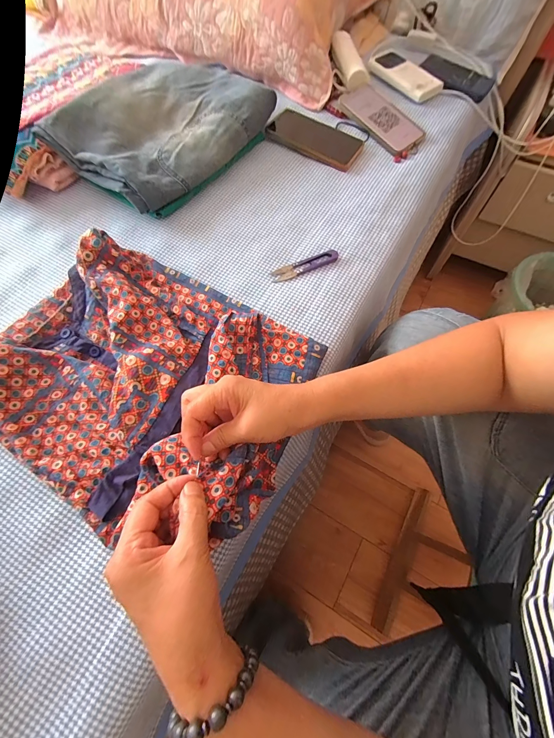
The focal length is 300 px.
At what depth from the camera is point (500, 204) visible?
2.507 ft

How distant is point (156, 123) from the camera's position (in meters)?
0.48

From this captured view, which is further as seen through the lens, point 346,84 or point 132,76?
point 346,84

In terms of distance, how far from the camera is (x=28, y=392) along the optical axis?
328 mm

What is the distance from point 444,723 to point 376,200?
62.7 centimetres

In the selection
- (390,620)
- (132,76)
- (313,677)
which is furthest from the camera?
(390,620)

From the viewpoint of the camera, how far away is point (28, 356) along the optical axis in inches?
13.01

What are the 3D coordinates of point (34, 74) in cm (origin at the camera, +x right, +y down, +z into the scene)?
(-42.1, -51.2, 51.2)

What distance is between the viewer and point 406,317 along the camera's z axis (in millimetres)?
412

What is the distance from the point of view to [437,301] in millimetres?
1009

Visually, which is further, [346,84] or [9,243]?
[346,84]

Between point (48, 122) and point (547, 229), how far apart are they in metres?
1.06

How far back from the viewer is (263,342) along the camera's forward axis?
35.9cm

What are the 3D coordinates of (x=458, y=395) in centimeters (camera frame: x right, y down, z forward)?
(17.8, 2.6, 28.9)

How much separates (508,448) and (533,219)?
0.71m

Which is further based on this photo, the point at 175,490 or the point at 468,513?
the point at 468,513

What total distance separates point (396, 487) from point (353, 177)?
70.7cm

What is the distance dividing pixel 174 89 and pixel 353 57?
1.254 feet

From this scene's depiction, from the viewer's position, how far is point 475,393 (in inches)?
11.35

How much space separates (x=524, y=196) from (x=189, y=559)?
990 mm

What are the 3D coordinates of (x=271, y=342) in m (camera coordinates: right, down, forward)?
(-0.007, -0.032, 0.359)

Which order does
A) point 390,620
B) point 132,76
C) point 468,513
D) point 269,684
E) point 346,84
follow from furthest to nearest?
point 390,620, point 346,84, point 132,76, point 468,513, point 269,684

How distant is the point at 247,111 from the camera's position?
1.578 ft
